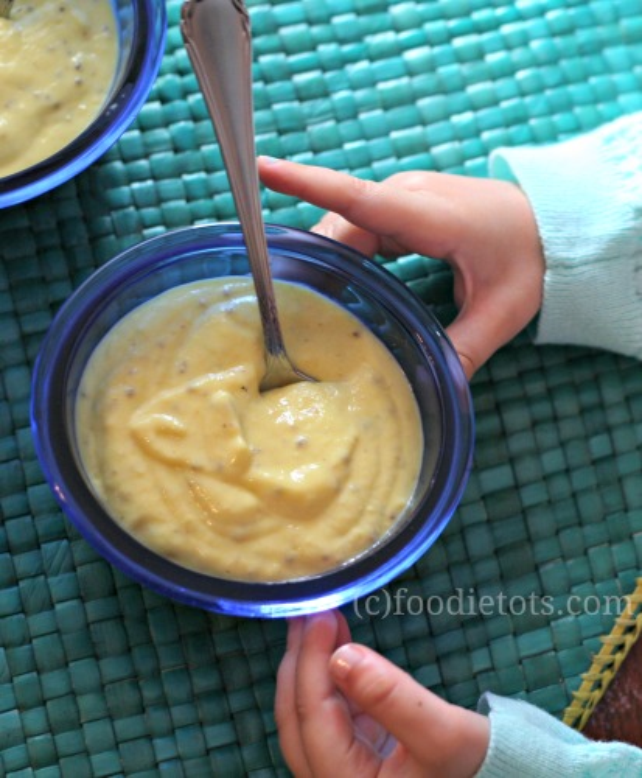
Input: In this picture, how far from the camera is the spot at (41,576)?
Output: About 47.1 centimeters
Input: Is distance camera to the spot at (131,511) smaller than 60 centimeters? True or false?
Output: True
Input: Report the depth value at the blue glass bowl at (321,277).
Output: About 46.7 centimeters
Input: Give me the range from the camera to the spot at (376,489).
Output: About 44.5 centimeters
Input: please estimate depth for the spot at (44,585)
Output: About 47.1 centimeters
